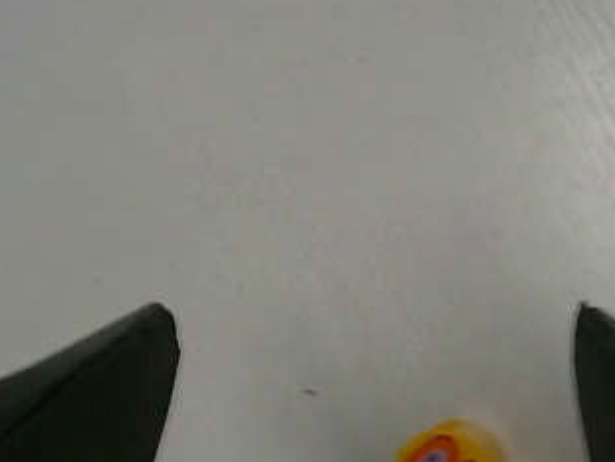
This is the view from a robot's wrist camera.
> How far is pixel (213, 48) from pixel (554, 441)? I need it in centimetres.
~23 centimetres
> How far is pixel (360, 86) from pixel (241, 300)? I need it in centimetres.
~11 centimetres
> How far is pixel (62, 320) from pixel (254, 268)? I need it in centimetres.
~10 centimetres
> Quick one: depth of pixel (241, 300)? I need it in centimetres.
~35 centimetres
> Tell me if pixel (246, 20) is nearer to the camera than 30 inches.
Yes
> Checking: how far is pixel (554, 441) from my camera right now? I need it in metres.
~0.29 metres
